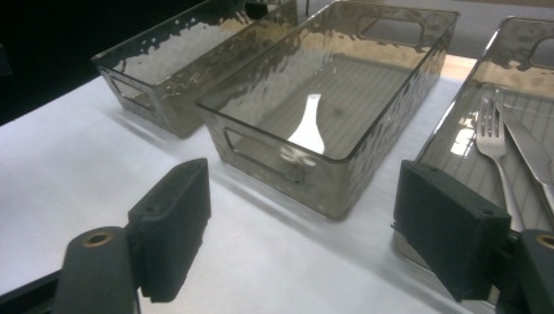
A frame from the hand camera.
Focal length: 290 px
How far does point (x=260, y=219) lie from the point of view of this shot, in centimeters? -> 25.1 cm
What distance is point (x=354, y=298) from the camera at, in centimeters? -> 19.6 cm
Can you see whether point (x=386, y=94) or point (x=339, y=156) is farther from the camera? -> Point (x=386, y=94)
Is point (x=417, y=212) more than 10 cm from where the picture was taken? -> Nope
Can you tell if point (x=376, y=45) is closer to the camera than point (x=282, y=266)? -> Nope
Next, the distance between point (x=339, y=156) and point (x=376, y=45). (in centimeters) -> 19.6 cm
